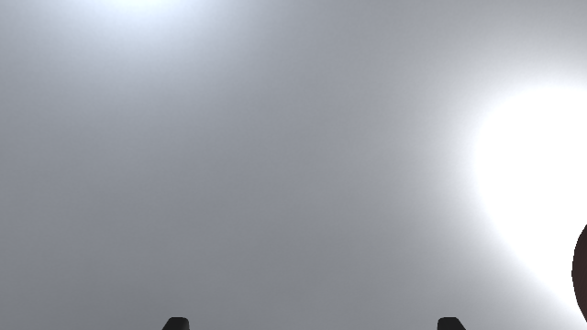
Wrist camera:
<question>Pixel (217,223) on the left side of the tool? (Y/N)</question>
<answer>Y</answer>
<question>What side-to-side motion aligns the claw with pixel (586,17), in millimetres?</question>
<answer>About 70 mm to the right, I think.</answer>
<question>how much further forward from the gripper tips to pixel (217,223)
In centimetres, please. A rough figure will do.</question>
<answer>1 cm in the pointing direction.</answer>
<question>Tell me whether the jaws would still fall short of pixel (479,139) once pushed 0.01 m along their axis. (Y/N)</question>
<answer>Y</answer>
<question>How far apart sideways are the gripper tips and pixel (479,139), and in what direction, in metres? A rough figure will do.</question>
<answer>Close to 0.05 m to the right.</answer>
